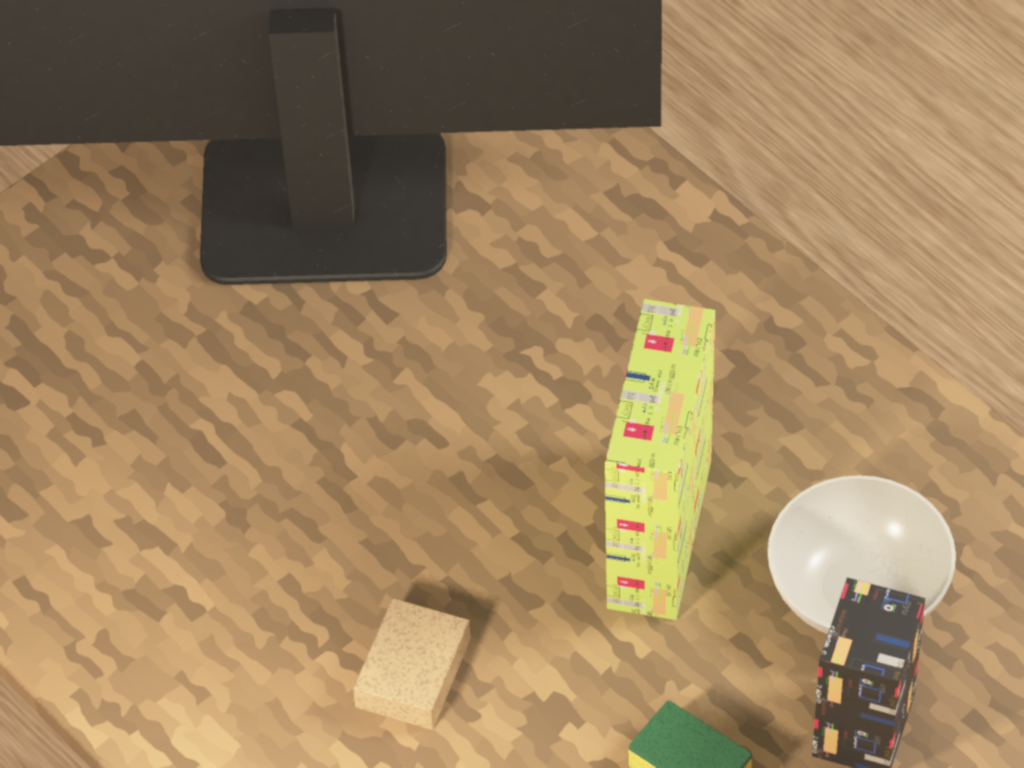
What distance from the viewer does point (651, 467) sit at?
10.022 ft

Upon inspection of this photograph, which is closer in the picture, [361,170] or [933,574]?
[933,574]

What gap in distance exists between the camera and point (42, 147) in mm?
4328

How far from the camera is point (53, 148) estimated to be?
4327mm

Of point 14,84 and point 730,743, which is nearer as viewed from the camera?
point 730,743

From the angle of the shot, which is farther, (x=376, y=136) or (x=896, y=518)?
(x=376, y=136)

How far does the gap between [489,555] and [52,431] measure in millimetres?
402

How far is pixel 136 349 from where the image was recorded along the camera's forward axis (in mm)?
3406

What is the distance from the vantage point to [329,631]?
323.5cm

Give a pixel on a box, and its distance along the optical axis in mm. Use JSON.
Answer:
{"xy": [867, 675], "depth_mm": 3023}

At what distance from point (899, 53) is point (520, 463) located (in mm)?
1214

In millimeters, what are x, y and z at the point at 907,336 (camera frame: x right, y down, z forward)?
(423, -51, 4148)

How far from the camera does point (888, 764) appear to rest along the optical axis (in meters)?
3.124

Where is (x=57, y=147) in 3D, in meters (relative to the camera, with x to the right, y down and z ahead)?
(-0.508, -0.264, 4.328)

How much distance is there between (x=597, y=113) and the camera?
11.088ft

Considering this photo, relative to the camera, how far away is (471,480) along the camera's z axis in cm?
331.8

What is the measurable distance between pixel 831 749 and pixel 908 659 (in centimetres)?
12.9

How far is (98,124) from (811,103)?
1.183 metres
